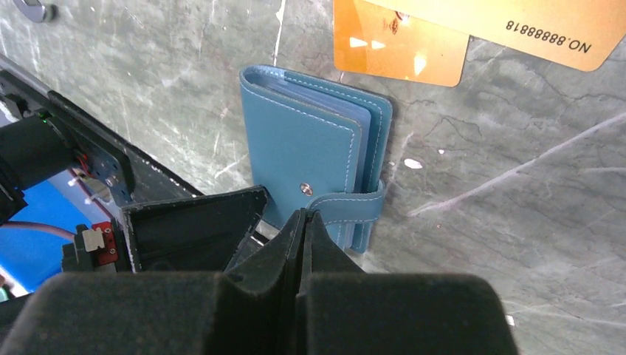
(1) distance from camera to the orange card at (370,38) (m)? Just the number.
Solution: 0.130
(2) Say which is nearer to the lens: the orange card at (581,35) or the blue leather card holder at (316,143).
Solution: orange card
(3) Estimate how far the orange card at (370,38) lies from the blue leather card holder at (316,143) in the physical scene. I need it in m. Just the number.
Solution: 0.050
